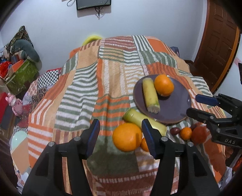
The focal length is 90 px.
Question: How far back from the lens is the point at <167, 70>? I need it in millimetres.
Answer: 387 millimetres

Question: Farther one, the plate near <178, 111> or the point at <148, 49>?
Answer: The point at <148, 49>

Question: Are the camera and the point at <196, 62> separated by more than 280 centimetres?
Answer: Nope

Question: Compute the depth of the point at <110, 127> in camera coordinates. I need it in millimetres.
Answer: 221 millimetres

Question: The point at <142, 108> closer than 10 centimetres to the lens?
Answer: Nope

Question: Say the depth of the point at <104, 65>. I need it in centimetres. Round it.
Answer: 35 centimetres

